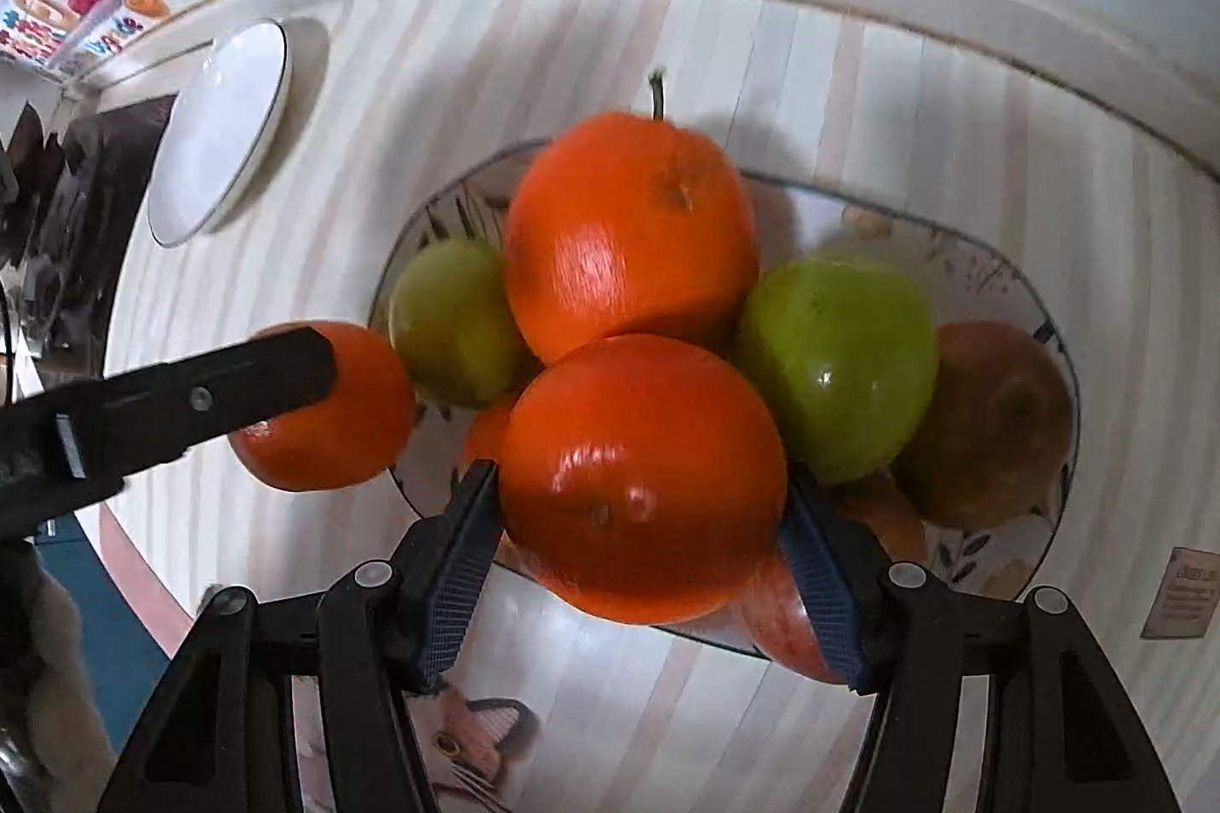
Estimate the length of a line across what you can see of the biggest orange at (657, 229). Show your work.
Physical size ≈ 6.9 cm
Edge pixels: (504, 246), (753, 219)
Apparent size = sqrt((753 - 504)^2 + (246 - 219)^2) = 250 px
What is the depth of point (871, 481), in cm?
12.8
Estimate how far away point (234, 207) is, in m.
0.271
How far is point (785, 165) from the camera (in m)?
0.200
